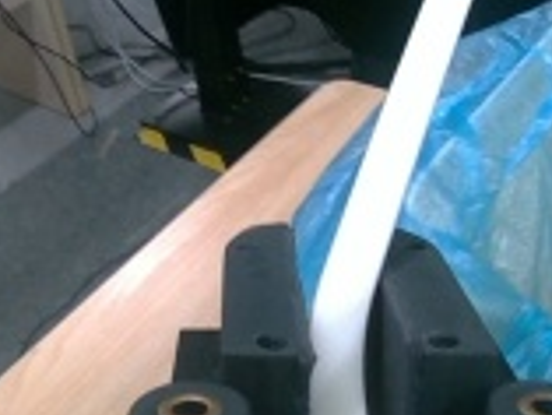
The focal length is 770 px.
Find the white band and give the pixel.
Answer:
[381,198]

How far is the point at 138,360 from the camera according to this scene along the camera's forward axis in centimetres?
54.4

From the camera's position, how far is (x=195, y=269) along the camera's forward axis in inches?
24.09

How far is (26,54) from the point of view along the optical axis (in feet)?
5.93

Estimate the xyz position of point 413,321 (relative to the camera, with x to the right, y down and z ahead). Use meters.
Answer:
(0.015, 0.012, 0.083)

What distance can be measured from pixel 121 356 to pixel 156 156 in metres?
1.20

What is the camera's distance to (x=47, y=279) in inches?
57.06

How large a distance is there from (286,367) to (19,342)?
1355mm

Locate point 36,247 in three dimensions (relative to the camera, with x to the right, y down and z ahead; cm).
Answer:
(-48.2, 8.2, 151.9)

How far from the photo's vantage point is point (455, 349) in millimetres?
78

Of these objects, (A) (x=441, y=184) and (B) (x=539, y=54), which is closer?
(A) (x=441, y=184)

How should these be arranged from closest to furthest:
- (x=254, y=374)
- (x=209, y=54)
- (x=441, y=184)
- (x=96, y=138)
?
1. (x=254, y=374)
2. (x=441, y=184)
3. (x=209, y=54)
4. (x=96, y=138)

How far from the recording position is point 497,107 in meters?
0.23

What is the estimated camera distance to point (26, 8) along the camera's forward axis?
166.7 centimetres

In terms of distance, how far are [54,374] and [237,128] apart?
1.23 metres

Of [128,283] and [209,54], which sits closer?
[128,283]

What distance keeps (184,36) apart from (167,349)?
4.059 feet

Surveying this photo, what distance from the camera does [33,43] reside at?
165.8cm
